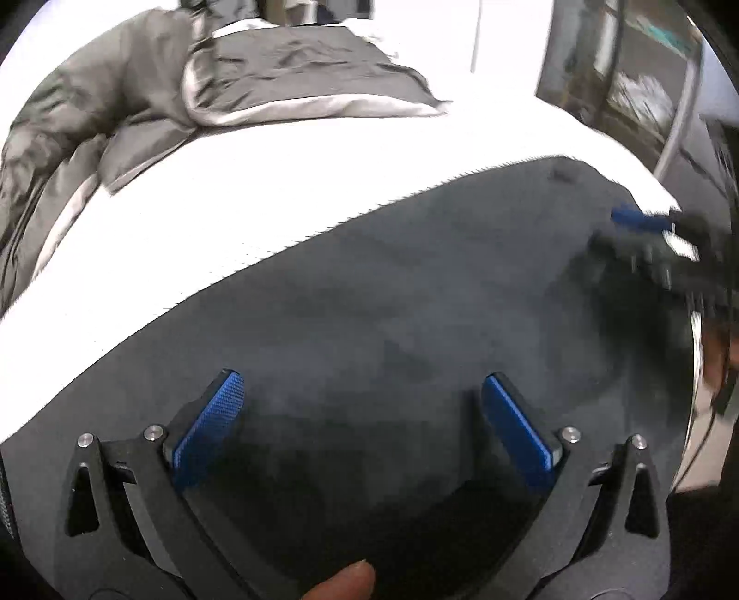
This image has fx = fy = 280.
Q: Which of the two, pixel (162,177) or pixel (493,291), is further from the camera?
A: pixel (162,177)
Q: I'd like the distance from the camera to the white bed at (277,194). [centimeters] Just the number.
A: 25.0
Q: how far away is pixel (577,272) from the camera in this shot
[centimeters] Just the number.
A: 14.1
Q: Determine whether pixel (397,229) or pixel (313,189) is closer to the camera.
A: pixel (397,229)
